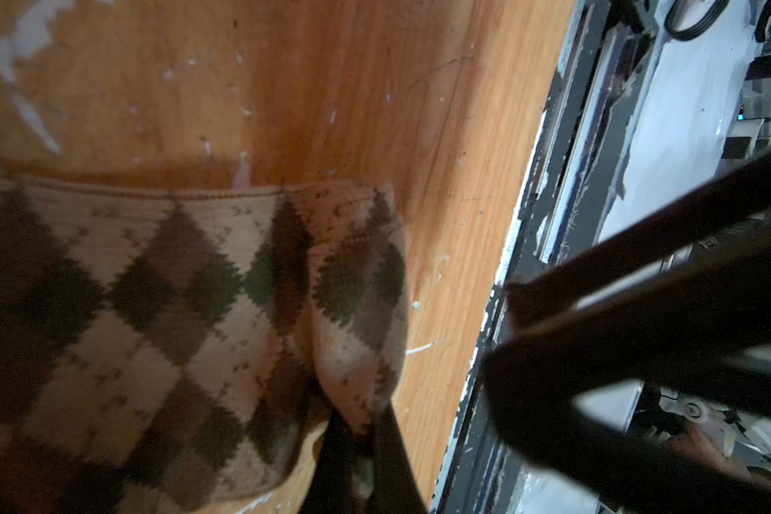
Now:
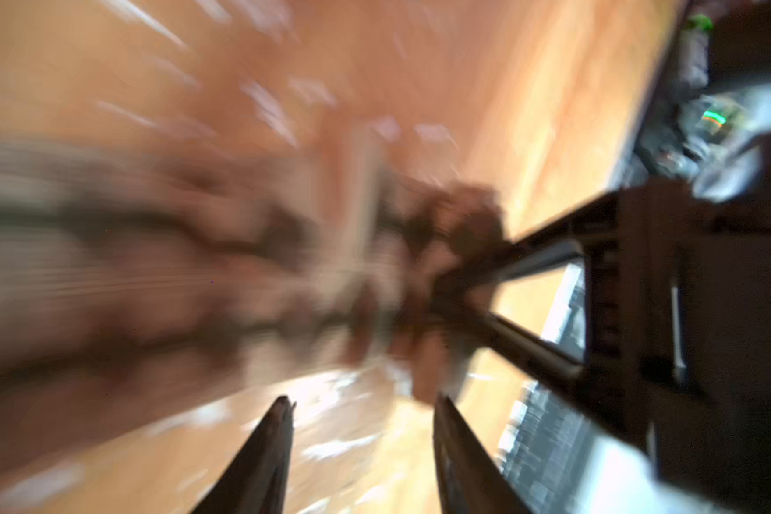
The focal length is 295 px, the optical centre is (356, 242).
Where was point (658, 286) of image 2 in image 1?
moved
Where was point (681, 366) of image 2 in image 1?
moved
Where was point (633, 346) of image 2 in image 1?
moved
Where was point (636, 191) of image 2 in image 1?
moved
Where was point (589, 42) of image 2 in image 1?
out of view
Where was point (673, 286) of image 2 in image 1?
moved
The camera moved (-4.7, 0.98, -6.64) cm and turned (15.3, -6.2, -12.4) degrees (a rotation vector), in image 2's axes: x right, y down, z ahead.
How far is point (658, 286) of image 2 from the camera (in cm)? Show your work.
In image 1: it moved, so can't triangulate
Estimated depth ≈ 6.8 cm
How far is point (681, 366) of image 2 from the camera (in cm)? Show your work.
In image 1: it moved, so can't triangulate
Estimated depth ≈ 5.9 cm
